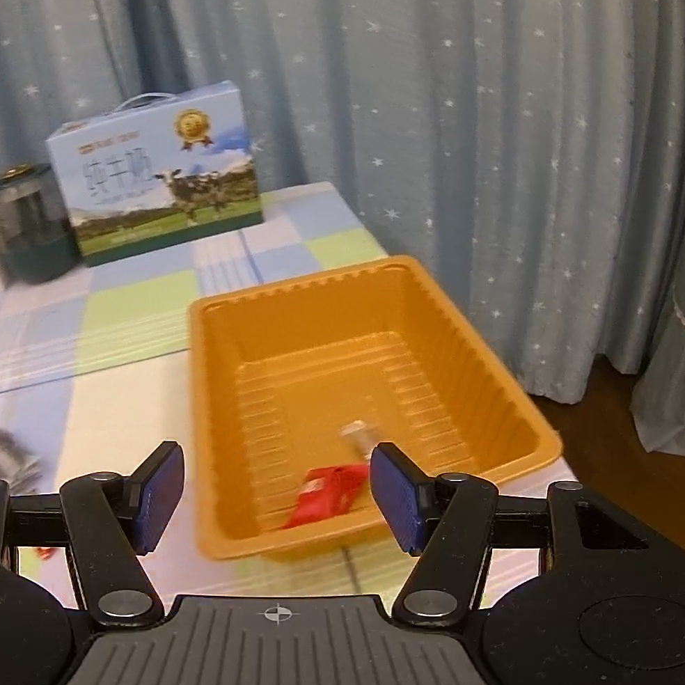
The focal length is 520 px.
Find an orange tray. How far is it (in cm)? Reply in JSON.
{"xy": [303, 357], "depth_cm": 49.3}
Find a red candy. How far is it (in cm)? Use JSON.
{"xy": [331, 489], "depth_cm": 32.9}
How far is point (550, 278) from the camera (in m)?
1.16
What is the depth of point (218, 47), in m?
0.79
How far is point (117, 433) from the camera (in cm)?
44.6
